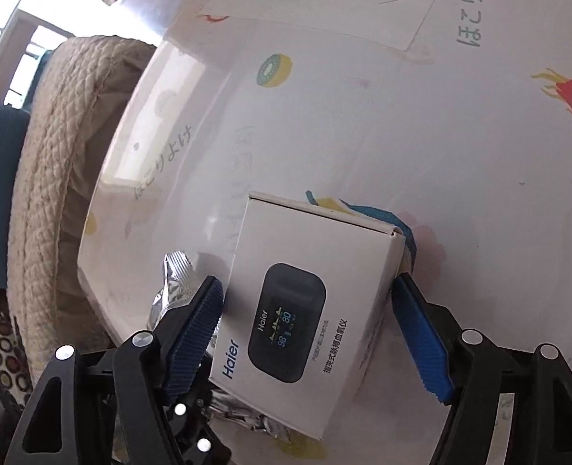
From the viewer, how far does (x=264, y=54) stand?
177mm

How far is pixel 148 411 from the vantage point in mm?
52

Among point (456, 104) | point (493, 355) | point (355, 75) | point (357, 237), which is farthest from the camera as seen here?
point (355, 75)

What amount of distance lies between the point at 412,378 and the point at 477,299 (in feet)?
0.166

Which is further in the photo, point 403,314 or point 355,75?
point 355,75

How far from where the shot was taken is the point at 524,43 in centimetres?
9.7

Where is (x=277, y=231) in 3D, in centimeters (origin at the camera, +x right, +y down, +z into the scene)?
(-0.3, 0.0, 11.3)

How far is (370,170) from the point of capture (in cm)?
14.1

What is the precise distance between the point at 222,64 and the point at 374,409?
0.828ft

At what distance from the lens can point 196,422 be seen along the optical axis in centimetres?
12.7

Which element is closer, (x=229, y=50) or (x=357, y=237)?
(x=357, y=237)

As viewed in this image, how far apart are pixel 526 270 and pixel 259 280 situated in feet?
0.402

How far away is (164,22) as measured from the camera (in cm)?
107.2

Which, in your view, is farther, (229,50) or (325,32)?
(229,50)

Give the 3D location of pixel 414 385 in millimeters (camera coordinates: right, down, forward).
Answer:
(62, 79, 123)

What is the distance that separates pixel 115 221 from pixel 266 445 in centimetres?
22.9

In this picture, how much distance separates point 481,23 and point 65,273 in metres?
0.742

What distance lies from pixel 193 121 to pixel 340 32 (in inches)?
4.91

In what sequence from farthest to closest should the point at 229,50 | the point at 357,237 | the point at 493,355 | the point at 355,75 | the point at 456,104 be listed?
the point at 229,50 → the point at 355,75 → the point at 456,104 → the point at 357,237 → the point at 493,355

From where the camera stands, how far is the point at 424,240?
0.127 meters

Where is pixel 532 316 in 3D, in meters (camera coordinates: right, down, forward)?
(0.115, 0.043, 0.098)

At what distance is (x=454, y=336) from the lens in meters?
0.074

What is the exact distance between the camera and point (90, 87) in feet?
1.306
